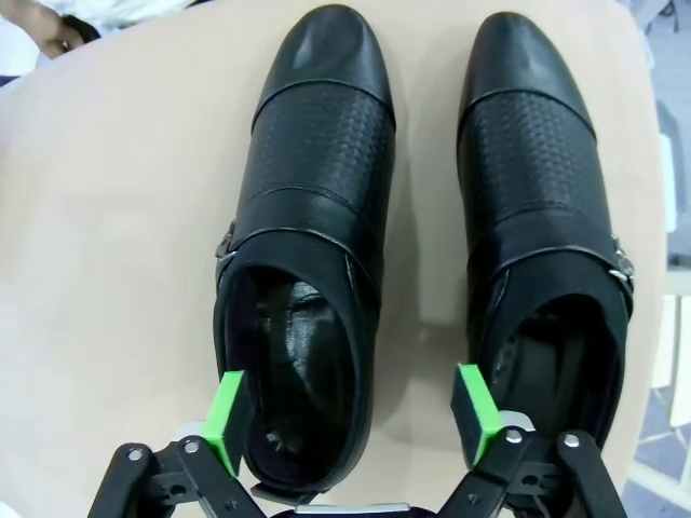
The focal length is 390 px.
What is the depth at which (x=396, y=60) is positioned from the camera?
22.3 cm

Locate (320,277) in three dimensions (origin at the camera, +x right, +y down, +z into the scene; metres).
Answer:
(-0.008, 0.004, 0.135)

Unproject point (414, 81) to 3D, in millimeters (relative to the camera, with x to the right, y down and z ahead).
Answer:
(43, -115, 222)

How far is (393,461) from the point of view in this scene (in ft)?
0.775

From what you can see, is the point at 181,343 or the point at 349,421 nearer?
the point at 349,421

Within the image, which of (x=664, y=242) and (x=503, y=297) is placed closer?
(x=503, y=297)

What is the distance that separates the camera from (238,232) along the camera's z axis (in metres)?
0.153

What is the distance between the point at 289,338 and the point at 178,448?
71 millimetres

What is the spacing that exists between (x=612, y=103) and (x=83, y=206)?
40.4 cm

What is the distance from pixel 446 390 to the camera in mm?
228

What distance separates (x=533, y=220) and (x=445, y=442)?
156mm

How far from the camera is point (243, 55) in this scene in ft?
0.793

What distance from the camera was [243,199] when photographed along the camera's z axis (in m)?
0.172

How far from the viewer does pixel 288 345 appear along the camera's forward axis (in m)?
0.156

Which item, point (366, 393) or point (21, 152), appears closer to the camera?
point (366, 393)

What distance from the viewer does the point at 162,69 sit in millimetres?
255

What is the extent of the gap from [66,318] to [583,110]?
41.6 centimetres

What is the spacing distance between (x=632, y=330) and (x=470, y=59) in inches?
7.81

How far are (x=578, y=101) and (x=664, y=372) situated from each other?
0.935 meters

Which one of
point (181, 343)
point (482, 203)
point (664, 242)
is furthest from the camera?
point (181, 343)

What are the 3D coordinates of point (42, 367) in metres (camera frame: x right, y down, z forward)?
(-0.300, 0.099, 0.298)

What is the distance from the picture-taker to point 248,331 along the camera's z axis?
15.5cm

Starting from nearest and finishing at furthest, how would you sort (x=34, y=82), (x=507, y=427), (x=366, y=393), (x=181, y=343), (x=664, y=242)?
(x=507, y=427)
(x=366, y=393)
(x=664, y=242)
(x=181, y=343)
(x=34, y=82)
